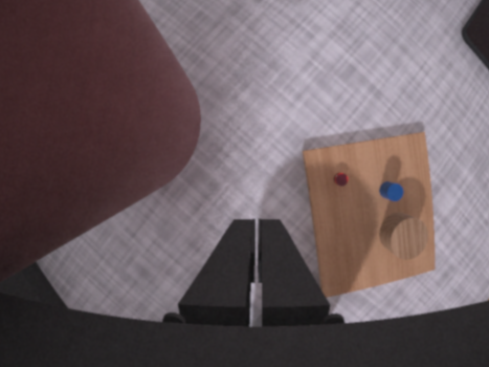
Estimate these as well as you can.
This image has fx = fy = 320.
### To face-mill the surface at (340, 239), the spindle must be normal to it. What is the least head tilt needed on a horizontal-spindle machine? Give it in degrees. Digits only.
90

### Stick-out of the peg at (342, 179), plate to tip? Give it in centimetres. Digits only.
0.7

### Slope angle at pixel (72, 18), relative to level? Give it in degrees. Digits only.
89

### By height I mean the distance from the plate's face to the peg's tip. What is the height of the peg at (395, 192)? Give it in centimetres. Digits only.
1.7

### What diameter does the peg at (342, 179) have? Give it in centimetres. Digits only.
1.0

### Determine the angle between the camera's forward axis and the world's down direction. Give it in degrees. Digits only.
6

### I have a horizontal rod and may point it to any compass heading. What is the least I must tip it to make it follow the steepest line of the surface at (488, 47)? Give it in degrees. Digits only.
0

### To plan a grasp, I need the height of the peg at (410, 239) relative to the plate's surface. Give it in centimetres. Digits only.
2.4

